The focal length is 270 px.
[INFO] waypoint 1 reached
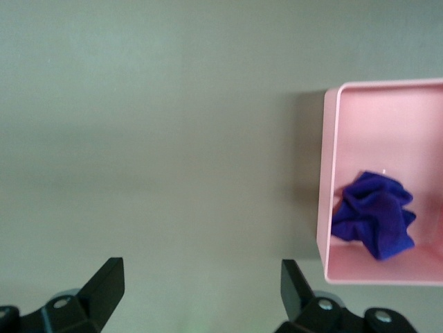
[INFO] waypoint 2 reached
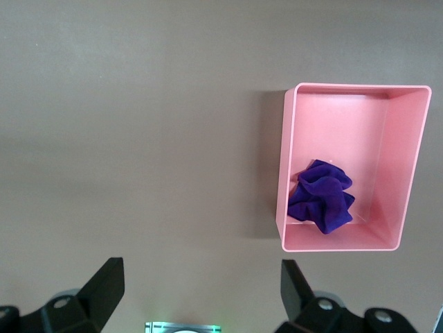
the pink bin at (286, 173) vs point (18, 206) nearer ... pink bin at (286, 173)
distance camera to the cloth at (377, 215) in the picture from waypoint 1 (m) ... 0.467
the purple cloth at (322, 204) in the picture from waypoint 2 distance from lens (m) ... 0.579
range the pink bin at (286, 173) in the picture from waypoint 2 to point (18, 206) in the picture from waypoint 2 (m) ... 0.587
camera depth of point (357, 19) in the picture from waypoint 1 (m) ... 0.417
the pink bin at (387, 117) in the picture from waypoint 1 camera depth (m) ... 0.456
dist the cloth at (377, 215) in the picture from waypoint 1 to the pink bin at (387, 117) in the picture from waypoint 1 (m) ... 0.170
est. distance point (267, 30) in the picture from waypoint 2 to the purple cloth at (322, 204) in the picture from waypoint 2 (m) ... 0.375
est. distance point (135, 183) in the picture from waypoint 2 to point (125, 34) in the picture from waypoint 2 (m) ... 0.300
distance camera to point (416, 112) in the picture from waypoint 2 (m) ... 0.493
